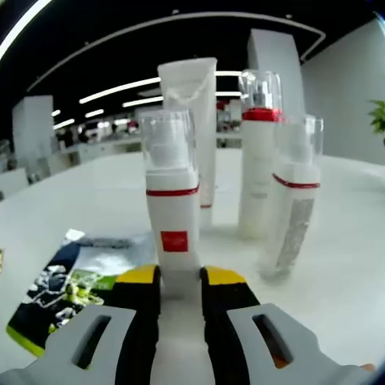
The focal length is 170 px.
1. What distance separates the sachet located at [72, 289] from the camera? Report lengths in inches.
Estimated at 4.0 in.
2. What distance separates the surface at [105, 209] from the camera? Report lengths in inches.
Estimated at 10.8 in.
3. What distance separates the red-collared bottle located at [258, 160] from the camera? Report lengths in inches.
Estimated at 5.5 in.
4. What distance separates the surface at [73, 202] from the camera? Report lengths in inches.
Estimated at 12.1 in.
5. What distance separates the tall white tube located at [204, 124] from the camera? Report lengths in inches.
Estimated at 6.0 in.
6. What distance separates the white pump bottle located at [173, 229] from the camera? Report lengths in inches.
Estimated at 3.7 in.
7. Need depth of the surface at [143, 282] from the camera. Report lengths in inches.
I'd say 3.4 in.
